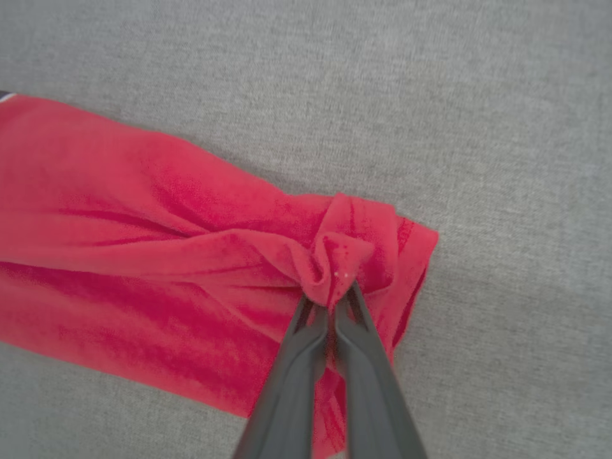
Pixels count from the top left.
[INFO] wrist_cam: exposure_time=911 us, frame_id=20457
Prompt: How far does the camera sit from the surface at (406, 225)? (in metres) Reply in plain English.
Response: Close to 0.128 m.

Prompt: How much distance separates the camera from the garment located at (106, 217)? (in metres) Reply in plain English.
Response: I'd say 0.142 m.

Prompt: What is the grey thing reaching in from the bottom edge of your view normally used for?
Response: Gripping and picking things up

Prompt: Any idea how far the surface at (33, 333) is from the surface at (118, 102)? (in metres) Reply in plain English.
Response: ~0.122 m

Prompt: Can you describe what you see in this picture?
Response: A gripper is pinching a fold of soft, pinkish-red fabric that lies on a plain grey surface.

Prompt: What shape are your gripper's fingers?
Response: Long and tapering towards the tips

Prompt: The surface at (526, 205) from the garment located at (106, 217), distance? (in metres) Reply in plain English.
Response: I'd say 0.183 m.

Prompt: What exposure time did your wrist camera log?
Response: The logged exposure time was 911 us.

